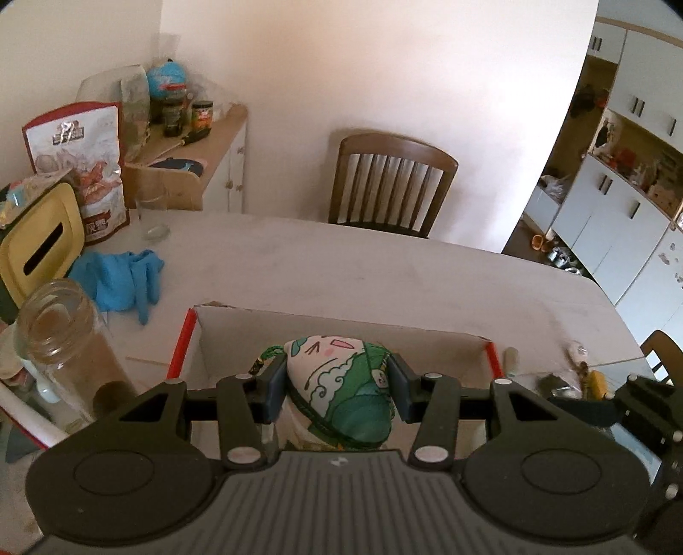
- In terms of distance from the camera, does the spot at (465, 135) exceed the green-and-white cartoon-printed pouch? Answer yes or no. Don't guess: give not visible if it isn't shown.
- Yes.
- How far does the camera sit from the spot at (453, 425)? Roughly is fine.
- Roughly 7 cm.
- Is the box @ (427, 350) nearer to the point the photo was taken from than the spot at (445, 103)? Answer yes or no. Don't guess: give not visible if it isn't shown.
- Yes.
